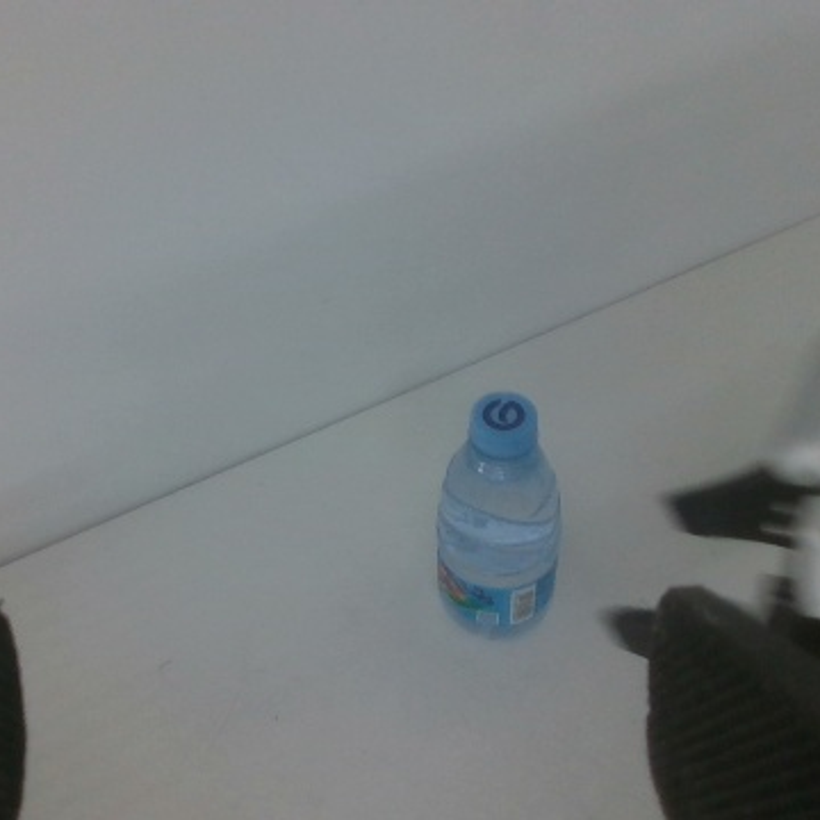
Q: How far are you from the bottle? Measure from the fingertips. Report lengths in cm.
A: 38.8 centimetres
